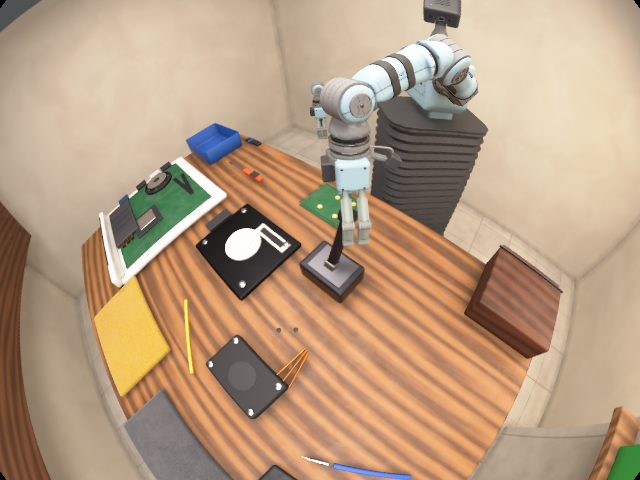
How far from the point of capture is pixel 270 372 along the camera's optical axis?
0.463 m

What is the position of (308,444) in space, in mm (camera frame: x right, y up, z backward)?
(-25, -447, -385)

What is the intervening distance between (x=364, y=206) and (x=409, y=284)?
13.09 inches

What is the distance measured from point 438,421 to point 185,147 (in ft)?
7.906

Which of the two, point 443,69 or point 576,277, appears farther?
point 576,277

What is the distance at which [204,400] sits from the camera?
44.7 centimetres

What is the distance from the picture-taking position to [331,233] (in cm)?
71.8

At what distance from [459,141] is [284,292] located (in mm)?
807

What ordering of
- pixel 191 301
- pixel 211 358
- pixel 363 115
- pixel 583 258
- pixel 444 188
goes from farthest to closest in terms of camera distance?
1. pixel 583 258
2. pixel 444 188
3. pixel 191 301
4. pixel 211 358
5. pixel 363 115

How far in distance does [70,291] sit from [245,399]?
2.443 m

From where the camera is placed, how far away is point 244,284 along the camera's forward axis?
1.999 ft

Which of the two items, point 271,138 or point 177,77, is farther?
point 271,138

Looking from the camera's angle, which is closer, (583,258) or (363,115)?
(363,115)

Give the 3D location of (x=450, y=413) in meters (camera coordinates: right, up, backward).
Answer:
(0.301, -0.401, -0.388)

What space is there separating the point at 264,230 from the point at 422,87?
72.7cm

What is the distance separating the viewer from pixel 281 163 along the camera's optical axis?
0.955 m

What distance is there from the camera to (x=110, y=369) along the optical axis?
0.454 metres

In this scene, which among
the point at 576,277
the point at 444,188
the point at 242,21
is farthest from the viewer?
the point at 242,21

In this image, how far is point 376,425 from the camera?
0.401m

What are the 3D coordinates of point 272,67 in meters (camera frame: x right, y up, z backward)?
(-0.486, 1.764, -1.958)

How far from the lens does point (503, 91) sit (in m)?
0.941

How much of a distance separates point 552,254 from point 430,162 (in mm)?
1577

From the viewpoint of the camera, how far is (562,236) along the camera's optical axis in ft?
3.703
